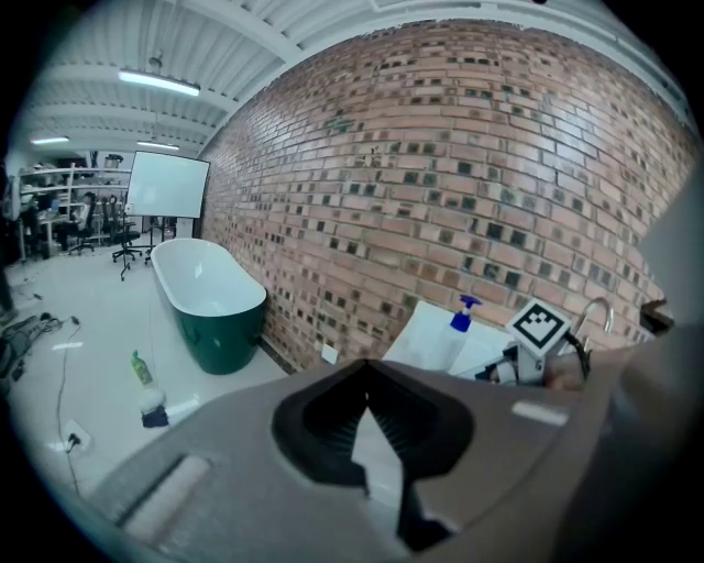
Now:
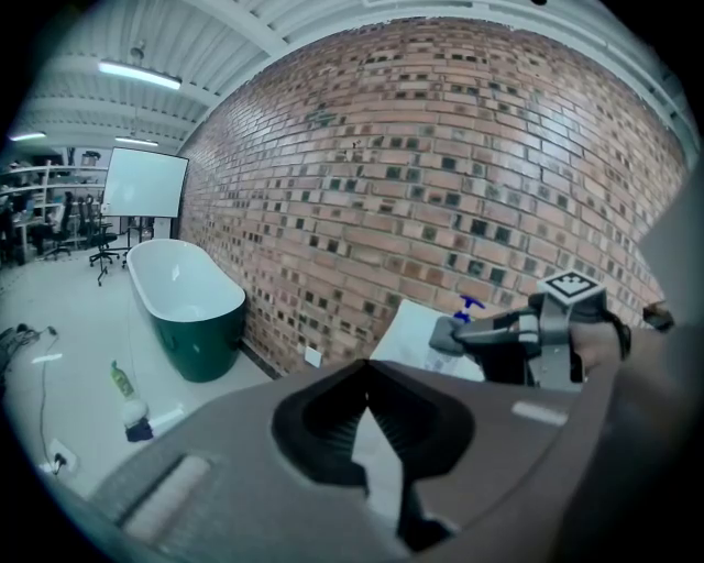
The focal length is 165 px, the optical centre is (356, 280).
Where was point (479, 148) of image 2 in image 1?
[494, 153]
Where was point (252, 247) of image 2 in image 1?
[274, 248]
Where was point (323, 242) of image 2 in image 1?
[343, 244]
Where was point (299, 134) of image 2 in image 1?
[319, 140]
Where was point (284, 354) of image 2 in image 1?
[301, 351]
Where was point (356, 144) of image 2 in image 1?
[375, 150]
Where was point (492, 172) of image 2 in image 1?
[507, 176]
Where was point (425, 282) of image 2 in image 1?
[441, 284]
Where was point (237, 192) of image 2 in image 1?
[259, 195]
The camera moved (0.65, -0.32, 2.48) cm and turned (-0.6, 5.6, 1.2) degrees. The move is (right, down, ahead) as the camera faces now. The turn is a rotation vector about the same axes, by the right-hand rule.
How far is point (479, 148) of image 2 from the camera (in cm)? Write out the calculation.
Match in image 1: (494, 153)
Lens distortion: too large to triangulate
Depth by eye ~ 36.4 cm
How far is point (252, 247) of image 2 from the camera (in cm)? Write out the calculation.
Match in image 1: (274, 248)
Lens distortion: too large to triangulate
Depth by eye ~ 82.9 cm
